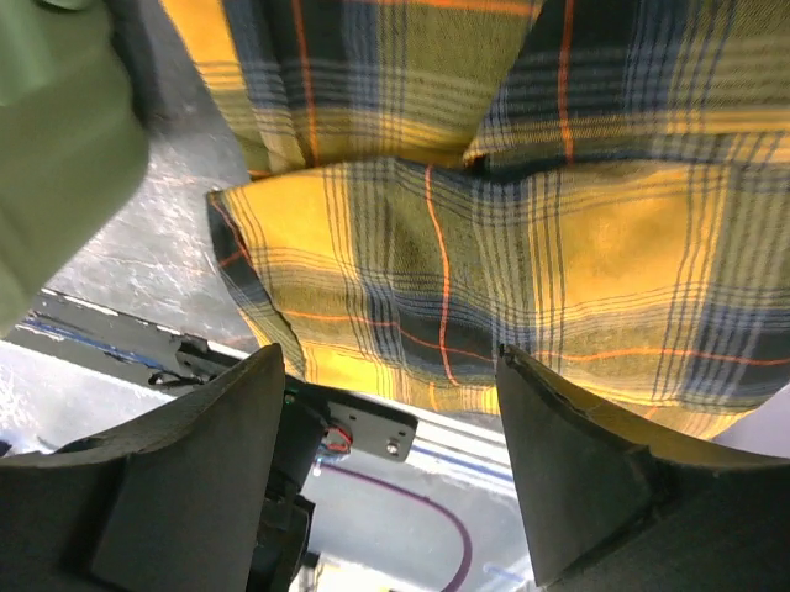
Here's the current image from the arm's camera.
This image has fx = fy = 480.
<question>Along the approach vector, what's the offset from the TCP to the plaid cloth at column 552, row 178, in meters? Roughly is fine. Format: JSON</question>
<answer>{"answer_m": 0.03}</answer>
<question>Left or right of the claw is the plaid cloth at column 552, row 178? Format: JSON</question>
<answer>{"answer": "right"}</answer>
